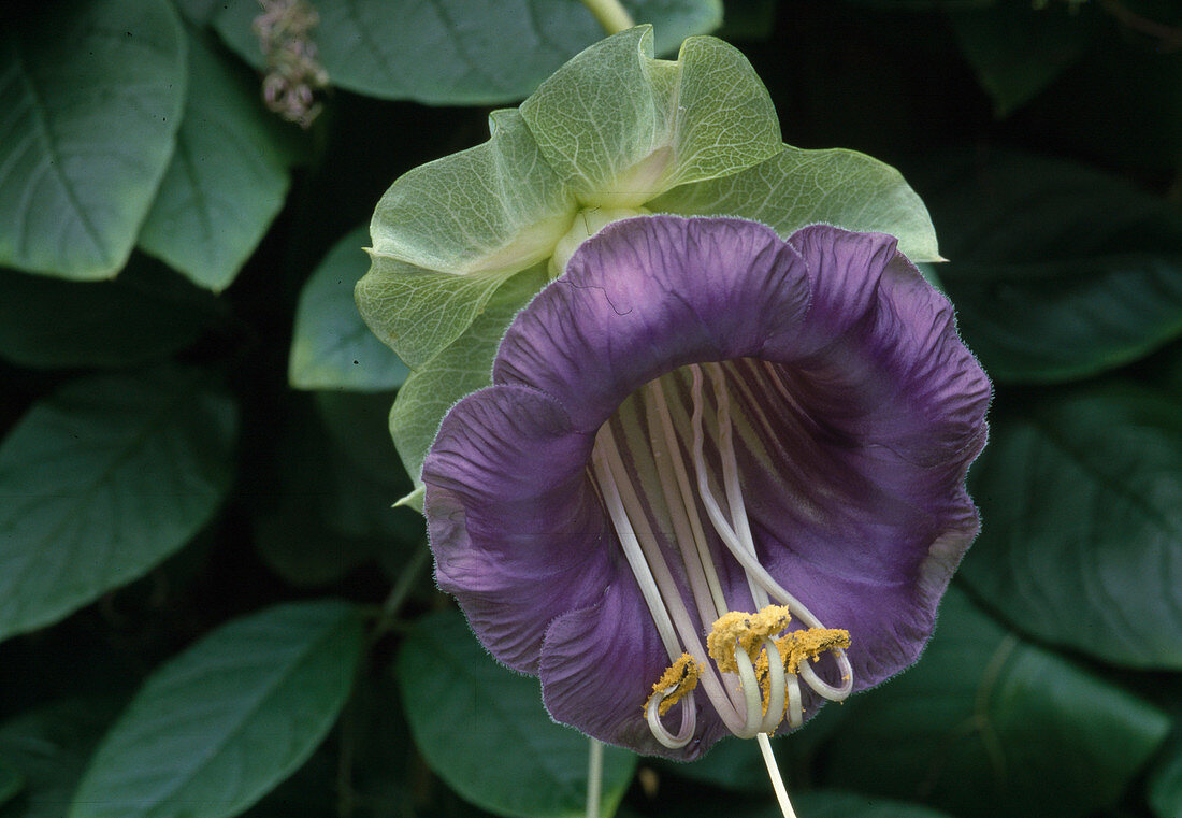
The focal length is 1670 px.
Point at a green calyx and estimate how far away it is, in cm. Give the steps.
Position in the image: (582, 187)
Opposite edges: (356, 296), (871, 158)
Span in the image = √((871 - 356)² + (296 - 158)²) = 533 px
Real span ≈ 5.3 cm
Distance from the camera = focal length · real span / span in the image = 1670 · 5.3 / 533 = 16.6 cm
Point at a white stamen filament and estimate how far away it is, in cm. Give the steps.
Position in the image: (748, 546)
Opposite edges: (689, 367), (836, 700)
Span in the image = √((836 - 689)² + (700 - 367)²) = 364 px
Real span ≈ 3.6 cm
Distance from the camera = focal length · real span / span in the image = 1670 · 3.6 / 364 = 16.5 cm
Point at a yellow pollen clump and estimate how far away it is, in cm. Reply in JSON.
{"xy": [744, 633], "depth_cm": 16.0}
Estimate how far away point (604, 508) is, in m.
0.170
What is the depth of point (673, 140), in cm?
16.3
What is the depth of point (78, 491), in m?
0.213
